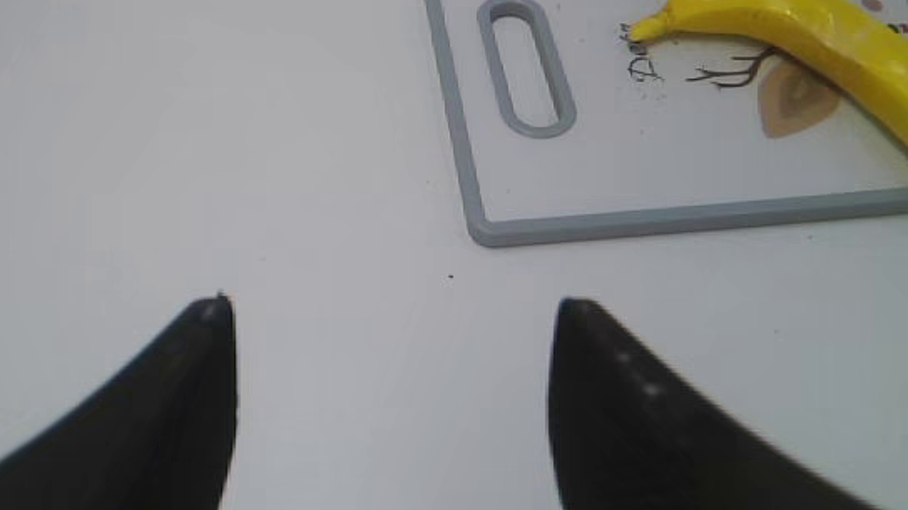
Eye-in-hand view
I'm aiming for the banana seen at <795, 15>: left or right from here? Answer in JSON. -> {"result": "right"}
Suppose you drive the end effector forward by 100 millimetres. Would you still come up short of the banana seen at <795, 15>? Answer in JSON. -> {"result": true}
